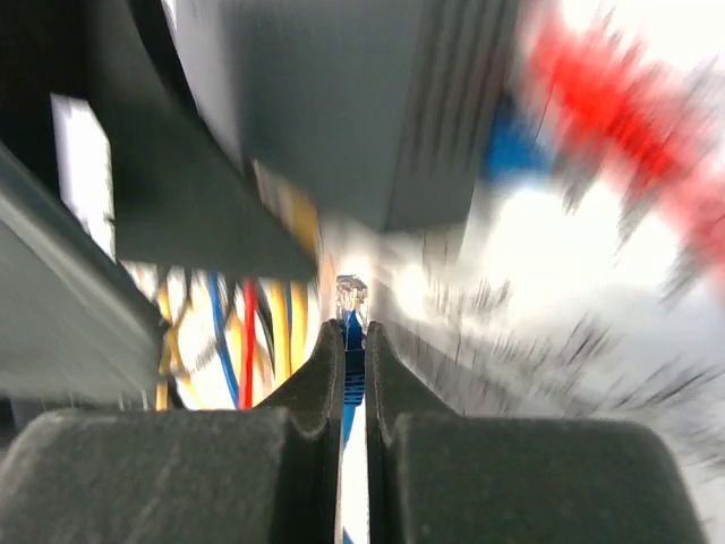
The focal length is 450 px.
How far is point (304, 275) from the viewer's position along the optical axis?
132mm

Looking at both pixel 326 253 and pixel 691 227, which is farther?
pixel 326 253

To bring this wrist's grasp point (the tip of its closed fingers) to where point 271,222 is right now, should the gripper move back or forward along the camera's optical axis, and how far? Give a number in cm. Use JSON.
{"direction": "back", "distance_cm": 1.8}

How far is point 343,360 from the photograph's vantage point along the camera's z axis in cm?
10.9

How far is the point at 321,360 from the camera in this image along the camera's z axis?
10.8cm

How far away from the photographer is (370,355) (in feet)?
0.367

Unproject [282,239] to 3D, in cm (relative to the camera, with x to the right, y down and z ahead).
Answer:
(-2.4, -1.1, 13.1)

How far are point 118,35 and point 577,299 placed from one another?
0.148 meters

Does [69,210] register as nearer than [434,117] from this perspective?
Yes

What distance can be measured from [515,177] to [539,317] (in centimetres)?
3.5

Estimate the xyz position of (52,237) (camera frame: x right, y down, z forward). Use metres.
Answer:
(-0.043, -0.006, 0.061)

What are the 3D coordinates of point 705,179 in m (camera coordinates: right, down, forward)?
(0.061, -0.017, 0.079)

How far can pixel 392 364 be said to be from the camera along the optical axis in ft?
0.347

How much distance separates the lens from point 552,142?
0.323ft

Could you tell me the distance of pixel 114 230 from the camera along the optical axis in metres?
0.146

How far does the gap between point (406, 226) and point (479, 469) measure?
3.10 inches

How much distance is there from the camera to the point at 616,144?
88 millimetres

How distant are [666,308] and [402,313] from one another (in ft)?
0.253

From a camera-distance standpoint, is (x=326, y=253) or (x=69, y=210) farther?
(x=326, y=253)

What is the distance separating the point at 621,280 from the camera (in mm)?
93

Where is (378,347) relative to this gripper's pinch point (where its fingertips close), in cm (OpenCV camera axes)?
(0.6, 0.0, -3.0)

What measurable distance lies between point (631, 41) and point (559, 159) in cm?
2.5

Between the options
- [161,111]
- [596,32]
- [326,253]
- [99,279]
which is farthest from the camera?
[326,253]

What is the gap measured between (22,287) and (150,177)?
0.083 meters

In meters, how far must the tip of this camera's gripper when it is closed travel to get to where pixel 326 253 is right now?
0.040

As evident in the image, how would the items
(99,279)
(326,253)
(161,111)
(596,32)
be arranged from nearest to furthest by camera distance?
(99,279), (596,32), (161,111), (326,253)

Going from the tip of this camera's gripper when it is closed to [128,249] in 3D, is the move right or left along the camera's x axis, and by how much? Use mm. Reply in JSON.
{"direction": "left", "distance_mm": 76}
